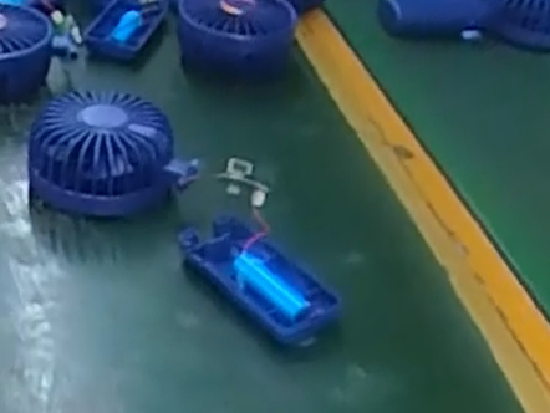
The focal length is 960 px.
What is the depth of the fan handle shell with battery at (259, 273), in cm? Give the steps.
Endpoints: (184, 230), (315, 338)
Actual span ≈ 9.1 cm
Apparent span = √((315 − 184)² + (338 − 230)²) = 170 px
Depth = focal length × actual span / apparent span = 960 × 9.1 / 170 = 51.4 cm
